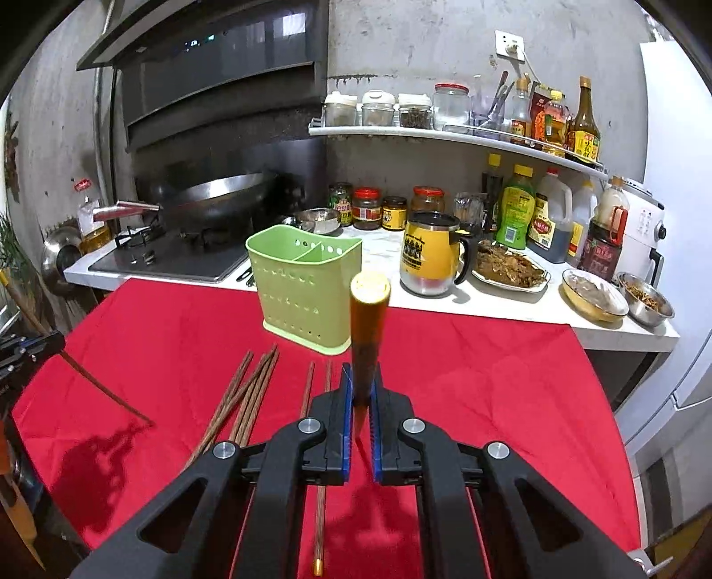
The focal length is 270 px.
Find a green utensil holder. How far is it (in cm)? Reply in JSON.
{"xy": [302, 272], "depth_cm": 29.9}
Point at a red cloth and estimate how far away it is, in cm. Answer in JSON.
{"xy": [167, 346], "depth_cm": 34.9}
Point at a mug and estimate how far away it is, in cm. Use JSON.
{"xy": [434, 238], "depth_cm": 40.9}
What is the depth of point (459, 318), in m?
0.417
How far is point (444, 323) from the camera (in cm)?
40.7
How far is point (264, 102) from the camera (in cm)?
61.4
